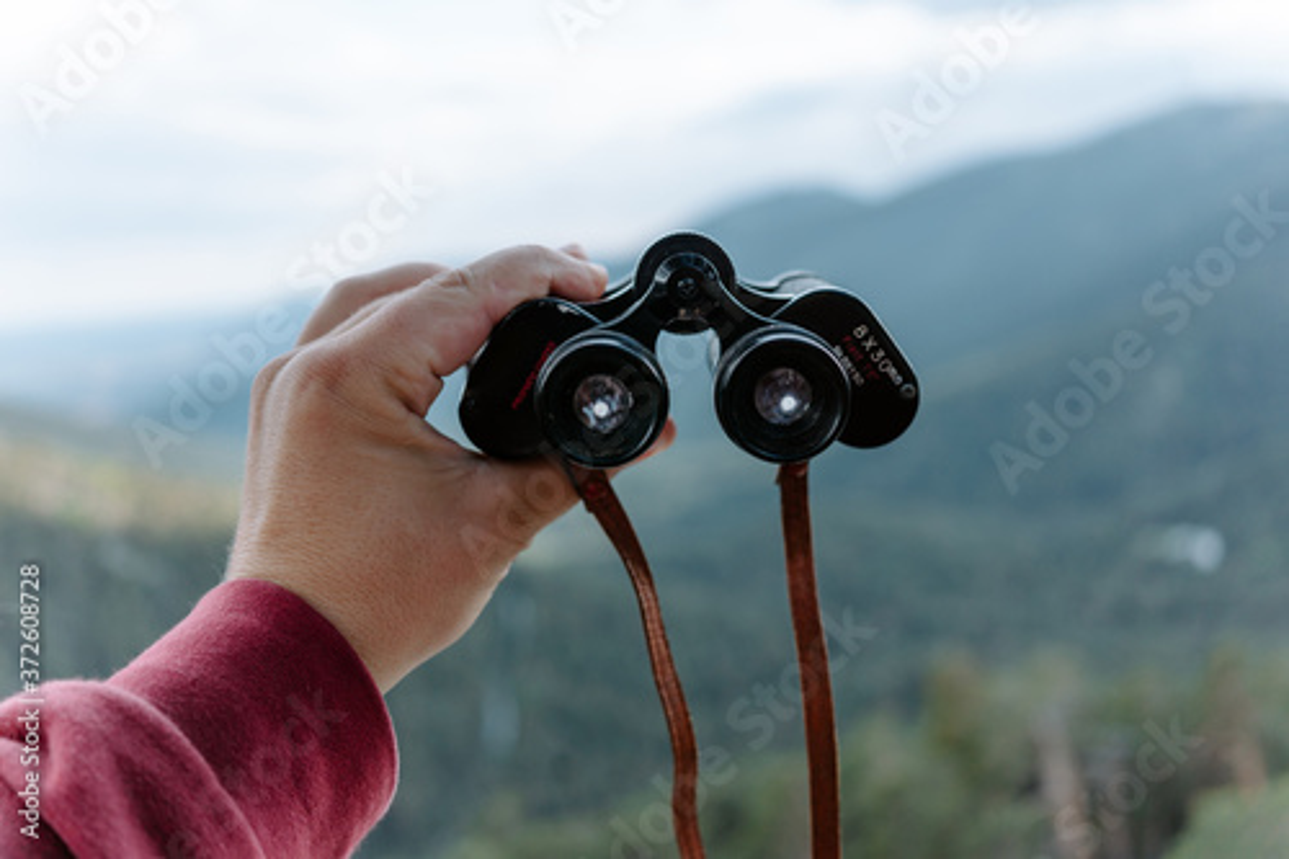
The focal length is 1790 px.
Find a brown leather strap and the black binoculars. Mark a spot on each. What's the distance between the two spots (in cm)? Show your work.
Brown leather strap: at (658, 653), depth ≈ 63.9 cm
Black binoculars: at (625, 388), depth ≈ 64.1 cm
Gap across the image ≈ 9.6 cm
Depth gap = 64.1 - 63.9 = 0.2 cm
Straight-line distance = sqrt(gap across the image^2 + depth gap^2) = sqrt(9.6^2 + 0.2^2) = 9.6 cm
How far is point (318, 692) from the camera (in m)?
0.550
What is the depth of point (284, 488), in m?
0.604
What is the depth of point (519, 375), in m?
0.670
